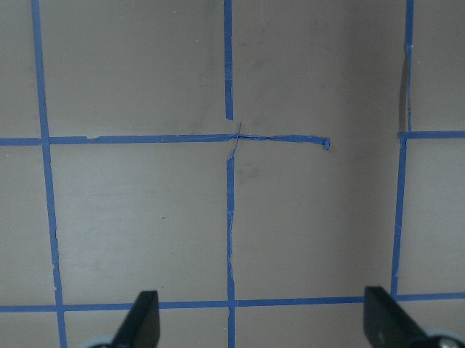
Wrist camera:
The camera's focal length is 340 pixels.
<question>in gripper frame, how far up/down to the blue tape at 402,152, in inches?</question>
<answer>2.2 inches up</answer>
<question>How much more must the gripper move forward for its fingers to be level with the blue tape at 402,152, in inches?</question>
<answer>roughly 12.3 inches</answer>
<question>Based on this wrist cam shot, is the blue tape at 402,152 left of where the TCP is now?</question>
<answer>nope</answer>
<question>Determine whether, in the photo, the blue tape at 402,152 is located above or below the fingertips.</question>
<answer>above</answer>
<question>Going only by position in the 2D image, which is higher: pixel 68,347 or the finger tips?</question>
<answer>the finger tips</answer>
